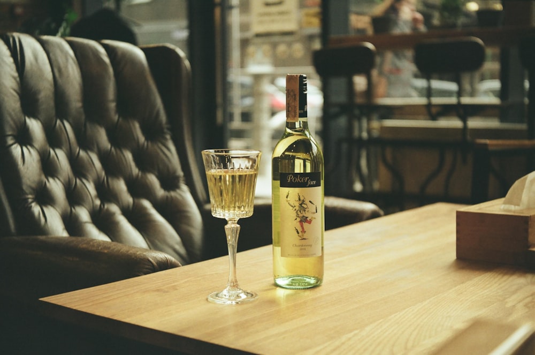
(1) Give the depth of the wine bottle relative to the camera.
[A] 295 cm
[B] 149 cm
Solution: [B] 149 cm
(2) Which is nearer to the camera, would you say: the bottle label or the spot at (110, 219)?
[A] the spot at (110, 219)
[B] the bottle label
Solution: [B] the bottle label
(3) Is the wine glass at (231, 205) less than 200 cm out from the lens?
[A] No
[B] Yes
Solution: [B] Yes
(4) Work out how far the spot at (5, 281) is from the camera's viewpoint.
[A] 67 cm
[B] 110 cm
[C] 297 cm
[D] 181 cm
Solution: [D] 181 cm
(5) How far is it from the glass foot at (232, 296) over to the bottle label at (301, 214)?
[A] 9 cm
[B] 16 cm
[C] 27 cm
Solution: [B] 16 cm
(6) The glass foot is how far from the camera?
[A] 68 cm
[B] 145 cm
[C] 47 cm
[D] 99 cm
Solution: [B] 145 cm
